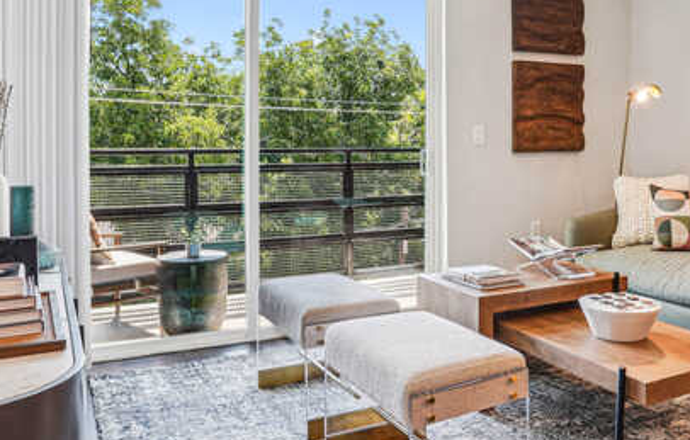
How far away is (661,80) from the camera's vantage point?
172 inches

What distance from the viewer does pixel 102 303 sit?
11.5ft

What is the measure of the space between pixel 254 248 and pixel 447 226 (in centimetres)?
124

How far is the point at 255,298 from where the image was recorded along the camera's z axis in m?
3.72

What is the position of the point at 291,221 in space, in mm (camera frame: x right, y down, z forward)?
(-300, 7, 3800)

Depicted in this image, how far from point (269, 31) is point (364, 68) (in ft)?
1.98

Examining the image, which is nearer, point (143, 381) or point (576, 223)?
point (143, 381)

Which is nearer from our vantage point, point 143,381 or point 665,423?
point 665,423

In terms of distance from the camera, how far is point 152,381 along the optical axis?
3113mm

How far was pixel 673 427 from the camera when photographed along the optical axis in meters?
2.38

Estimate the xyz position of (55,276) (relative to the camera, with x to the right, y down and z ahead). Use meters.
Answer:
(-0.97, 0.19, 2.31)

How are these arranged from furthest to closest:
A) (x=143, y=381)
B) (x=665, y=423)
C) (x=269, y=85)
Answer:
(x=269, y=85) → (x=143, y=381) → (x=665, y=423)

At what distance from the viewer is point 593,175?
4.59m

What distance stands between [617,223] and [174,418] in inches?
112

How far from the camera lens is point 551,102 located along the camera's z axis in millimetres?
4358

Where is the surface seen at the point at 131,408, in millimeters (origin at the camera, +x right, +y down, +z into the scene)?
(-860, 765, 2792)

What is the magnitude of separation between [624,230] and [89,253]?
3.04m

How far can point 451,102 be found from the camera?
407cm

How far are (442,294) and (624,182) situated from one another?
1918 millimetres

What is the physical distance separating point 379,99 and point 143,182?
4.72 ft

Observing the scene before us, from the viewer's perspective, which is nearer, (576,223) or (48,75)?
(48,75)

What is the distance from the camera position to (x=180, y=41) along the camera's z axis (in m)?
3.48

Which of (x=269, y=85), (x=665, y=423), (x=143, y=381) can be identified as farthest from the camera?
(x=269, y=85)
